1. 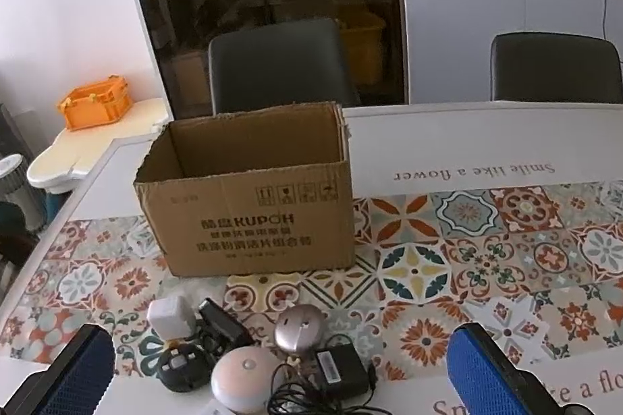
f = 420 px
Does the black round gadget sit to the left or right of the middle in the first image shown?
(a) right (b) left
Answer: b
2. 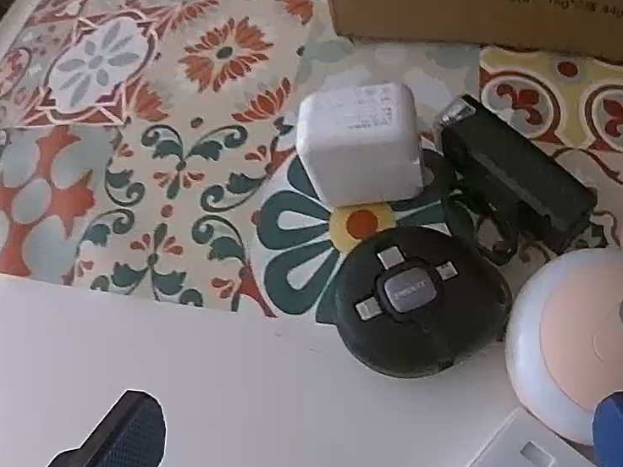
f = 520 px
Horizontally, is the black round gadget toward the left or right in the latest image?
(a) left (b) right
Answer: b
